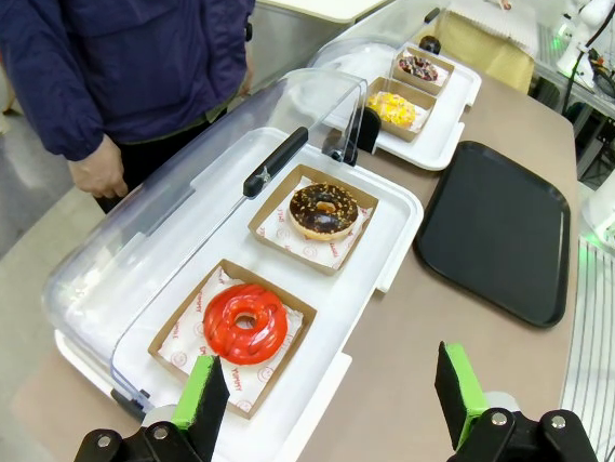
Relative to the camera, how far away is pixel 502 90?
905 millimetres

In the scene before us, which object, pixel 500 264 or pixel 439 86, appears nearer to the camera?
pixel 500 264

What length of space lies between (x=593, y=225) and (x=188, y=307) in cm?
88.0

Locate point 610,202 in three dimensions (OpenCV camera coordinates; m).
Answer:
(0.703, -0.070, 0.717)

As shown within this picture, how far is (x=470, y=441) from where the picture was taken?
80 millimetres

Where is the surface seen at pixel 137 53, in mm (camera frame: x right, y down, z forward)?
(-244, -259, 492)

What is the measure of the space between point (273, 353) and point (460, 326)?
0.807 ft

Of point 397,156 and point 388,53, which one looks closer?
point 397,156

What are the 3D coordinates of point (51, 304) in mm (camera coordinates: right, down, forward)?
(-295, 83, 378)

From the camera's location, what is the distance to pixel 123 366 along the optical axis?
1.267 feet

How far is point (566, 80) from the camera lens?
3.620 ft

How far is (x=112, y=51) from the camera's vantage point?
47.2cm

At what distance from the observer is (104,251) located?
1.428 ft

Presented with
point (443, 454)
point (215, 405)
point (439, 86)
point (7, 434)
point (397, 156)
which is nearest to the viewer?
point (215, 405)

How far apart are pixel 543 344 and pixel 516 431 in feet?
1.571

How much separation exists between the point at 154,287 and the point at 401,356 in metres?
0.312

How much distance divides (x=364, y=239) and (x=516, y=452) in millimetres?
451

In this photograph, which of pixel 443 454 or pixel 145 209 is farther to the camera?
pixel 145 209

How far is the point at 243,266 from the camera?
0.489 meters

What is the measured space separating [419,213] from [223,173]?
0.295m

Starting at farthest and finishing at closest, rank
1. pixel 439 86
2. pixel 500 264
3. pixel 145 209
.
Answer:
pixel 439 86 → pixel 500 264 → pixel 145 209

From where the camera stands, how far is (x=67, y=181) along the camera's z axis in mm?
1620

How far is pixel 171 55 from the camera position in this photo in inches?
20.51
